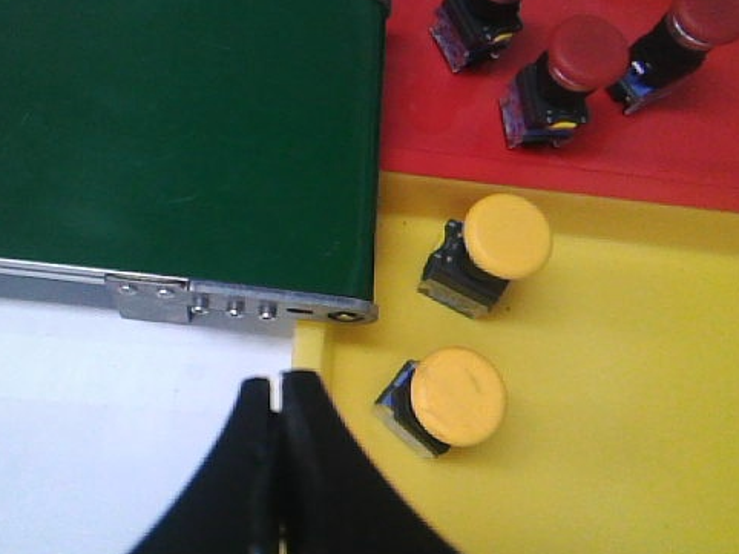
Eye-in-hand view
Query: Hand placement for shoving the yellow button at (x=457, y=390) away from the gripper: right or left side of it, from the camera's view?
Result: Left.
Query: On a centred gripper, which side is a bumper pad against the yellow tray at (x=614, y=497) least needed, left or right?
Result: Left.
